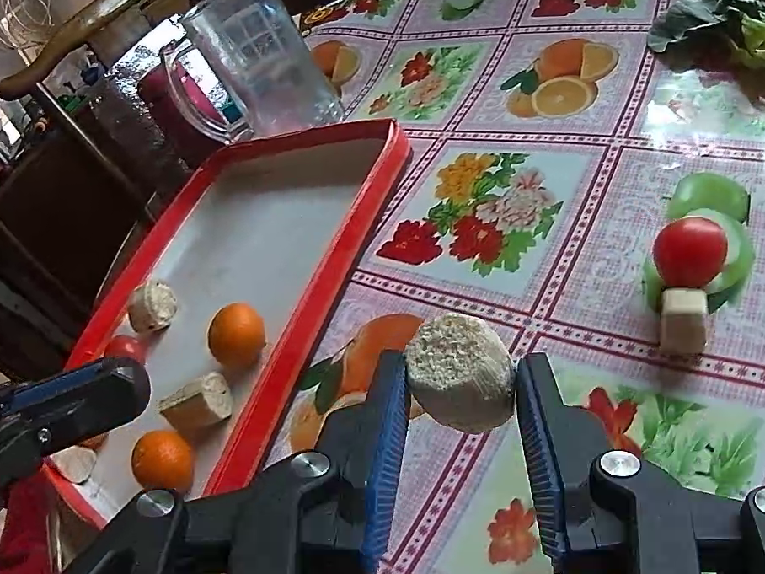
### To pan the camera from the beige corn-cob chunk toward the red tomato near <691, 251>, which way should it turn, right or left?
right

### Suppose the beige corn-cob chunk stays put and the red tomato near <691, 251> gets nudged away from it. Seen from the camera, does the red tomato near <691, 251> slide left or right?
right

